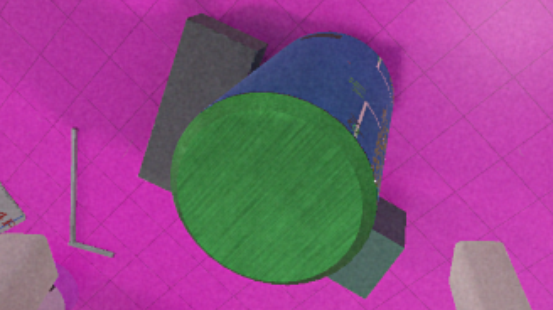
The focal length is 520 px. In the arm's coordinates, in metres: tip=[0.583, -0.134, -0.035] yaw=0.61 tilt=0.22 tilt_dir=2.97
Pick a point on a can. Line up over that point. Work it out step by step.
Can: pixel (289, 162)
Where the gripper would land: (290, 184)
Offset right in the image ≈ -0.001 m
Offset up in the image ≈ 0.008 m
Image right, in the arm's axes = (cos(yaw), sin(yaw)) = (cos(0.61), sin(0.61)) = (0.820, 0.573)
Image up, in the arm's axes = (-sin(yaw), cos(yaw)) = (-0.573, 0.820)
Move = offset right × image right + offset up × image up = -0.001 × (0.820, 0.573) + 0.008 × (-0.573, 0.820) = (-0.005, 0.006) m
Goal = tip + move = (0.583, -0.134) + (-0.005, 0.006) = (0.578, -0.128) m
Distance to move = √((-0.005)² + 0.006²) = 0.008 m
Lined up before the move (within 0.02 m)? 0.008 < 0.02, so yes
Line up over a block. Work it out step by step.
Block: pixel (196, 86)
Where the gripper would land: (290, 184)
Offset right in the image ≈ -0.072 m
Offset up in the image ≈ 0.000 m
Image right, in the arm's axes = (cos(yaw), sin(yaw)) = (cos(0.61), sin(0.61)) = (0.820, 0.573)
Image up, in the arm's axes = (-sin(yaw), cos(yaw)) = (-0.573, 0.820)
Move = offset right × image right + offset up × image up = -0.072 × (0.820, 0.573) + 0.000 × (-0.573, 0.820) = (-0.059, -0.041) m
Goal = tip + move = (0.583, -0.134) + (-0.059, -0.041) = (0.524, -0.175) m
Distance to move = √((-0.059)² + (-0.041)²) = 0.072 m
Lined up before the move (within 0.02 m)? 0.072 ≥ 0.02, so no
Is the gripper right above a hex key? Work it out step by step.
Hex key: pixel (73, 201)
Where the gripper would land: (290, 184)
Offset right in the image ≈ -0.166 m
Offset up in the image ≈ -0.082 m
Image right, in the arm's axes = (cos(yaw), sin(yaw)) = (cos(0.61), sin(0.61)) = (0.820, 0.573)
Image up, in the arm's axes = (-sin(yaw), cos(yaw)) = (-0.573, 0.820)
Move = offset right × image right + offset up × image up = -0.166 × (0.820, 0.573) + (-0.082) × (-0.573, 0.820) = (-0.089, -0.162) m
Goal = tip + move = (0.583, -0.134) + (-0.089, -0.162) = (0.494, -0.296) m
Distance to move = √((-0.089)² + (-0.162)²) = 0.185 m
Lined up (within 0.02 m)? 0.185 ≥ 0.02, so no
